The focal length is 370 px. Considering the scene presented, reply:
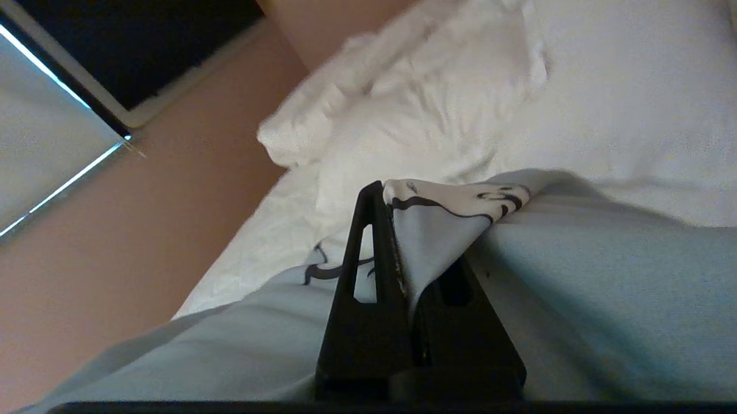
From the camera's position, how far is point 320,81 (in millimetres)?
1519

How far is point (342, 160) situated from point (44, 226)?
1.39 metres

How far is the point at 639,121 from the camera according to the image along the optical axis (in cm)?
58.6

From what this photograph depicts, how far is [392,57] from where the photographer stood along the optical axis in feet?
4.47

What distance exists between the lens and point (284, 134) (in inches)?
56.10

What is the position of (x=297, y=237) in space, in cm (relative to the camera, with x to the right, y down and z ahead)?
(-23.3, 9.1, 118.4)

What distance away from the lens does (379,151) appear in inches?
39.30

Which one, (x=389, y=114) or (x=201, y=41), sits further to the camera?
(x=201, y=41)

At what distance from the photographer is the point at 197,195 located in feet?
6.72

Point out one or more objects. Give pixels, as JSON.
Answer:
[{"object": "penguin pillow", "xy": [448, 230]}]

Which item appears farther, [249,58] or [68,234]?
[249,58]

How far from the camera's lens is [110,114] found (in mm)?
1713

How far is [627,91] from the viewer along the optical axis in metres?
0.61

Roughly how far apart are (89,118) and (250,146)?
829 millimetres

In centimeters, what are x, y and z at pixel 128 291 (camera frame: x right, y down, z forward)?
(-117.4, 40.4, 178.2)

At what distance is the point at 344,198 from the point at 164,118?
136.2 centimetres

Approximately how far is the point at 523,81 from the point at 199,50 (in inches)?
75.08

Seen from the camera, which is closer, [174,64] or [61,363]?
[61,363]
